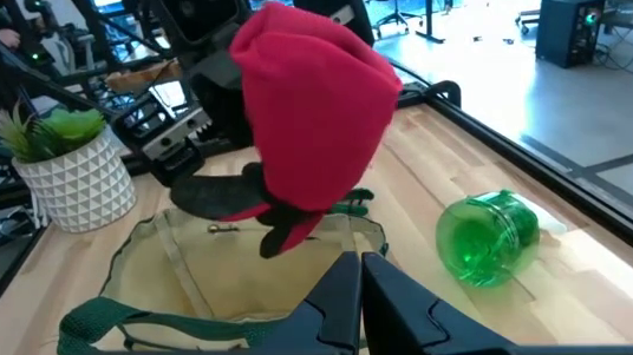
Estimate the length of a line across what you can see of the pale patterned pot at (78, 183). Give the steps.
Real size ≈ 12.0 cm
Opposite edges: (67, 155), (90, 229)
Size in pixels = √((90 - 67)² + (229 - 155)²) = 77 px
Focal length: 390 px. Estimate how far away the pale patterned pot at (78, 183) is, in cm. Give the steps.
Distance = focal length · real size / size in pixels = 390 · 12.0 / 77 = 60.8 cm
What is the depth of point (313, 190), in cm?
19.9
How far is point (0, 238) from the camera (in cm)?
215.8
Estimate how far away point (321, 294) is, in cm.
7.8
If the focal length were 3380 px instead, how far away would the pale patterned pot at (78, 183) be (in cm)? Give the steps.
Distance = focal length · real size / size in pixels = 3380 · 12.0 / 77 = 526.8 cm
